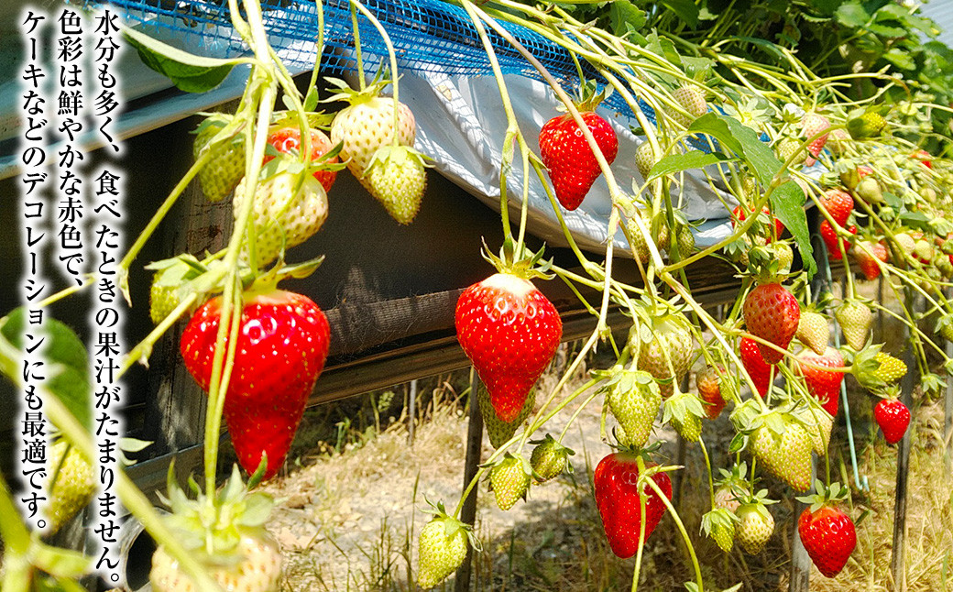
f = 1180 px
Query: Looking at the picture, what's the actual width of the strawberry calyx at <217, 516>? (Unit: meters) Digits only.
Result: 0.027
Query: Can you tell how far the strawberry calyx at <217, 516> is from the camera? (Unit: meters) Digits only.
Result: 0.310
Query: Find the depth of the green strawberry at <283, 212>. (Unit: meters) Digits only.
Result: 0.344
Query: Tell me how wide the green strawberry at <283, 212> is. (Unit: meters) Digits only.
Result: 0.027
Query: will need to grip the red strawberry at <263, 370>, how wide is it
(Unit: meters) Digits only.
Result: 0.041
